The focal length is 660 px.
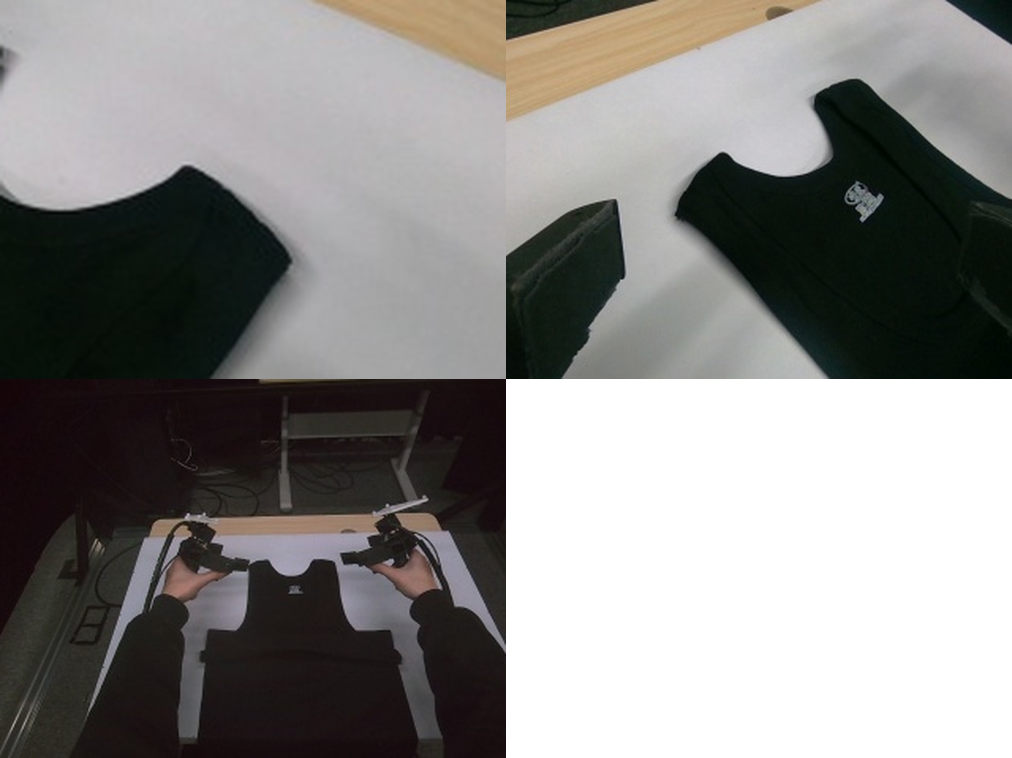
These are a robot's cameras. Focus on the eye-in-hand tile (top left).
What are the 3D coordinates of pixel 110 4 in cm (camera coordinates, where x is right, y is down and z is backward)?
(-6.5, -8.4, -29.3)

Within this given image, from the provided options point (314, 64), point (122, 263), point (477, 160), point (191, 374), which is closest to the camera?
point (191, 374)

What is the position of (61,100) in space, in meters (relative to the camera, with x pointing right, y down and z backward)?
(-0.079, -0.037, -0.263)

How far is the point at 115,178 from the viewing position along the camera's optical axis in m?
0.240

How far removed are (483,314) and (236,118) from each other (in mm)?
109

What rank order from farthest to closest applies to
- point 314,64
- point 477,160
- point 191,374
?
1. point 314,64
2. point 477,160
3. point 191,374

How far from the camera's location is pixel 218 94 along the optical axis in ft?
0.854

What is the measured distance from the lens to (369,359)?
0.659 ft

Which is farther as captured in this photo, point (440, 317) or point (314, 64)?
point (314, 64)

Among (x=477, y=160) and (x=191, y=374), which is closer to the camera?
(x=191, y=374)

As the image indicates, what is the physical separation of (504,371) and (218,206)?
0.326 feet

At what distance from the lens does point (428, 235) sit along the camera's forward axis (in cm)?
22.4

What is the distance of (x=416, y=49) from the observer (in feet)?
0.881

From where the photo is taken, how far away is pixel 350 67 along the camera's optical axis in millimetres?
265

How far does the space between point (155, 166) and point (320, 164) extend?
0.196 ft

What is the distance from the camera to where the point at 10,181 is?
0.241m

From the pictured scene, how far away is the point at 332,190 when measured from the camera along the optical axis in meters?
0.234

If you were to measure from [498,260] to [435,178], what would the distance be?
34mm

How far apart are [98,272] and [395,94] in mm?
129

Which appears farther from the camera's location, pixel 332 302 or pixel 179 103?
pixel 179 103

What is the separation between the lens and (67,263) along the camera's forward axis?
0.714 feet

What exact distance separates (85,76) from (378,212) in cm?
13.0

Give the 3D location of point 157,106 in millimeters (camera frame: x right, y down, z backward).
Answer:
(-38, -33, -258)
